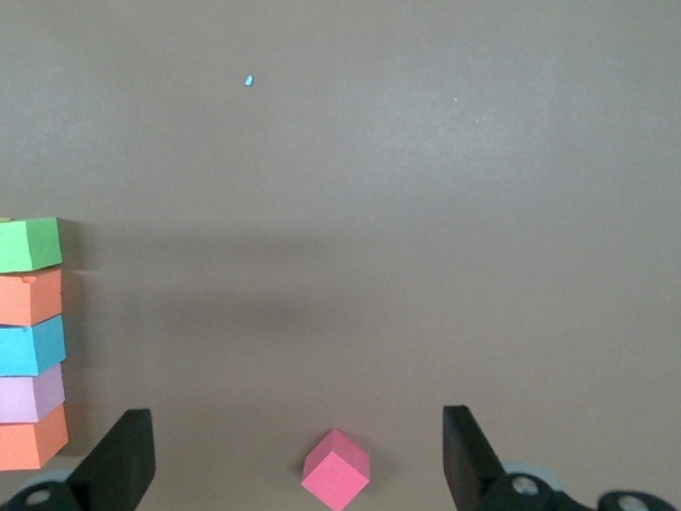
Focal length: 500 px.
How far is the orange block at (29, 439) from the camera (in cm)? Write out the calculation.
Actual span ≈ 5.9 cm
Opposite edges: (25, 423), (37, 467)
Span in the image = √((37 - 25)² + (467 - 423)²) = 46 px
Depth = focal length × actual span / span in the image = 500 × 5.9 / 46 = 64.1 cm
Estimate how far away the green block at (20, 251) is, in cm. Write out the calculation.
Actual span ≈ 6.0 cm
Opposite edges: (17, 220), (23, 271)
Span in the image = √((23 - 17)² + (271 - 220)²) = 51 px
Depth = focal length × actual span / span in the image = 500 × 6.0 / 51 = 58.8 cm
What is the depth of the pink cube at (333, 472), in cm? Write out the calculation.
Actual span ≈ 7.8 cm
Opposite edges: (315, 494), (358, 445)
Span in the image = √((358 - 315)² + (494 - 445)²) = 65 px
Depth = focal length × actual span / span in the image = 500 × 7.8 / 65 = 60.0 cm
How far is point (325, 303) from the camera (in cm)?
62.6
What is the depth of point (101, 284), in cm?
64.1
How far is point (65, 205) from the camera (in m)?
0.629
